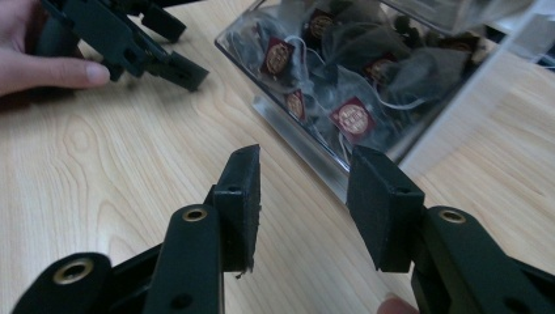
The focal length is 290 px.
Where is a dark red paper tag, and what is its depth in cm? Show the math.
Position in the image: (351, 118)
Endpoints: (342, 105), (365, 133)
Size in pixels = √((365 - 342)² + (133 - 105)²) = 36 px
Actual size ≈ 1.9 cm
Distance = focal length × actual size / size in pixels = 290 × 1.9 / 36 = 15.3 cm
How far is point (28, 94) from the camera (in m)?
0.252
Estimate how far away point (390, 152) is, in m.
0.144
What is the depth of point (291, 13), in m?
0.184
